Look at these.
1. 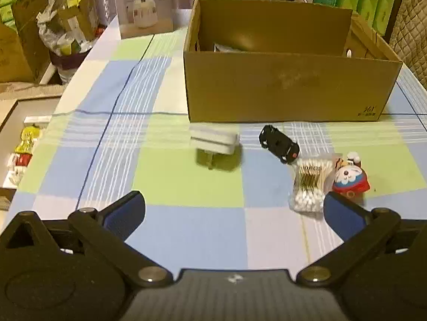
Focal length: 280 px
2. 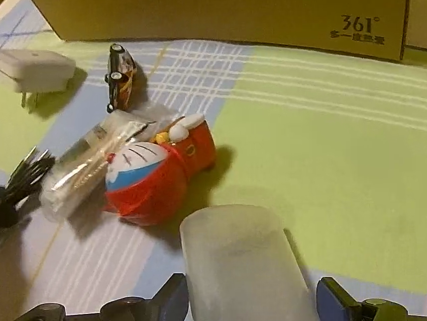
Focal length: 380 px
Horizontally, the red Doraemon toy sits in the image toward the left.
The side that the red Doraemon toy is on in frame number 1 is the right.
